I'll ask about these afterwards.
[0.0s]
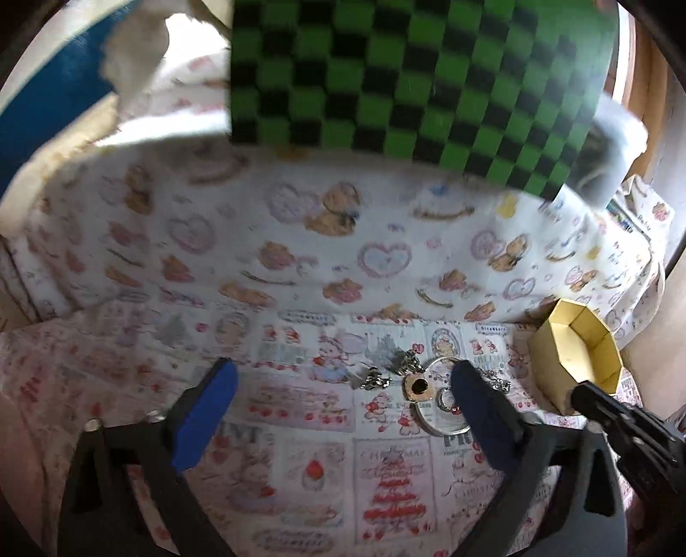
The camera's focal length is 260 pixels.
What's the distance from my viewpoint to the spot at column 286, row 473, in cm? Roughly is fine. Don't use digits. Twelve centimetres
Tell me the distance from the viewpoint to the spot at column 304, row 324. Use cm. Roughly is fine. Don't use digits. Twenty centimetres
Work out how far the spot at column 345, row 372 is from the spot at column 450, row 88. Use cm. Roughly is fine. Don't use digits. Eighteen centimetres
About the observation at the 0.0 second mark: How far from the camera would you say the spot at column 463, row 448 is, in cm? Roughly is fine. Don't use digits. Fourteen centimetres
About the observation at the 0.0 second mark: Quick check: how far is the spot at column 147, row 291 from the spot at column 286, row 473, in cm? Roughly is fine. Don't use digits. Nineteen centimetres
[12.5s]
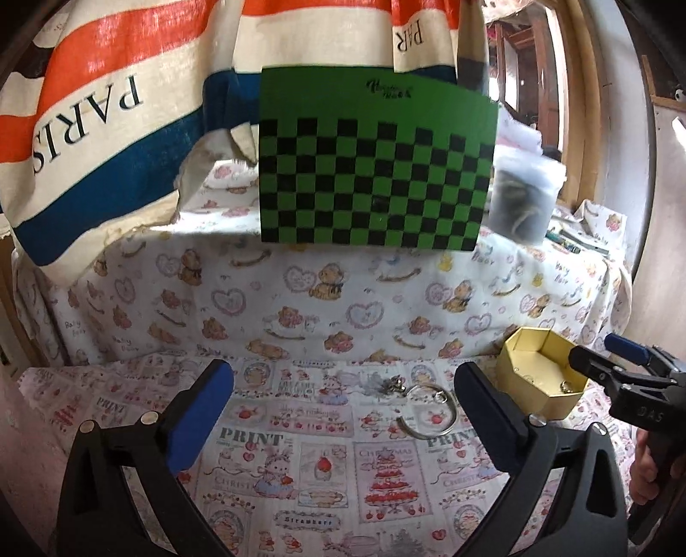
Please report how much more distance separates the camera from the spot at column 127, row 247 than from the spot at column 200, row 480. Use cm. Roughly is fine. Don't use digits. Six centimetres
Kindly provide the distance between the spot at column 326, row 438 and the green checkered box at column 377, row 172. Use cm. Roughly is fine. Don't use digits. Twenty centimetres
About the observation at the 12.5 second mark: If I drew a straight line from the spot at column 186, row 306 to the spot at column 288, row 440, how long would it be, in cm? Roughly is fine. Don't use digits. Sixteen centimetres
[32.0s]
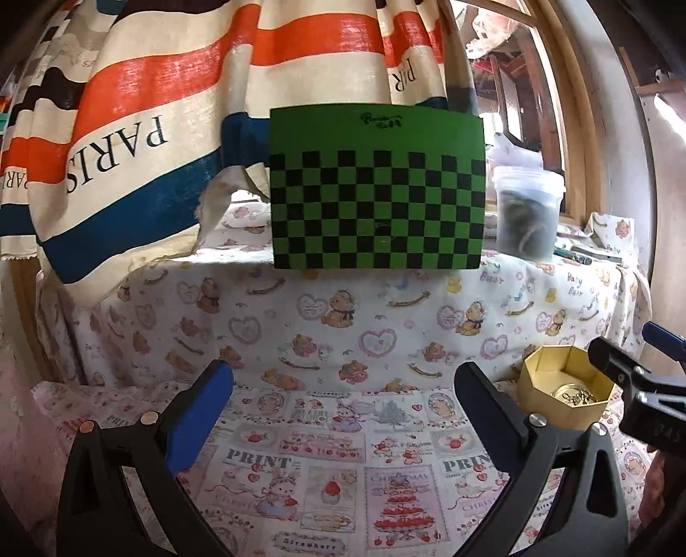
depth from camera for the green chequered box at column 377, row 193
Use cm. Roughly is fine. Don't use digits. Eighteen centimetres
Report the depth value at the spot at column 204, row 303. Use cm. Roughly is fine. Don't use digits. Twenty-four centimetres
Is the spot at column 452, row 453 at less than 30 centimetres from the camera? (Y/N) Y
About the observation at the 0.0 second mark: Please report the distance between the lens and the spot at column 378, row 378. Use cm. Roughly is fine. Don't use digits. Eighteen centimetres
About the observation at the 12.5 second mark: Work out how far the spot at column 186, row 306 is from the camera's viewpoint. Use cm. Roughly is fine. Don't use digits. Twenty-three centimetres
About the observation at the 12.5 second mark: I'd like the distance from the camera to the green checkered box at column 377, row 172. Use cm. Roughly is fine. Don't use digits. Sixteen centimetres
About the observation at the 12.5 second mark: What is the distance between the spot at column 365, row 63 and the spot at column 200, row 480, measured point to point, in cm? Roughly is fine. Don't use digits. Forty-one centimetres
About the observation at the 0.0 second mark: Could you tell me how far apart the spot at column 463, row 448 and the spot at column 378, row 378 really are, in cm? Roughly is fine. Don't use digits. Eight centimetres
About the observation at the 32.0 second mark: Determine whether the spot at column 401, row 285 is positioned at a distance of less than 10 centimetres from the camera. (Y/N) N
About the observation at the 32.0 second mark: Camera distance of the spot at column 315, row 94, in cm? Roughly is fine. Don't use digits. Twenty-five centimetres
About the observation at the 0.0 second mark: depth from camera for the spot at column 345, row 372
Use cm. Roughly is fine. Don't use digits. Eighteen centimetres
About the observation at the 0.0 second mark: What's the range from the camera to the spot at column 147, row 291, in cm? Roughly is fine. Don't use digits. Nineteen centimetres
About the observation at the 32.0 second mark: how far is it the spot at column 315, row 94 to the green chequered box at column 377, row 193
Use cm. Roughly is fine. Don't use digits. Eighteen centimetres
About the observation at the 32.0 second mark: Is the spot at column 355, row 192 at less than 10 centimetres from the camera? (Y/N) N
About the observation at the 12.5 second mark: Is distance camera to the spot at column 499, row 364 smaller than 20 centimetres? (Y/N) N
